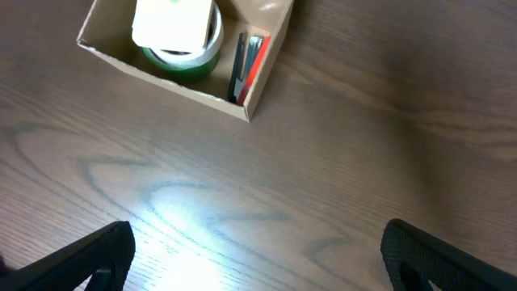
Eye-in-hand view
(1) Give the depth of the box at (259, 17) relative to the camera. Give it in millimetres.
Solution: ~343 millimetres
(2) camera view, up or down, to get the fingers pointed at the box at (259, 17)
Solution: up
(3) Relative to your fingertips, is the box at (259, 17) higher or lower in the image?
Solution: higher
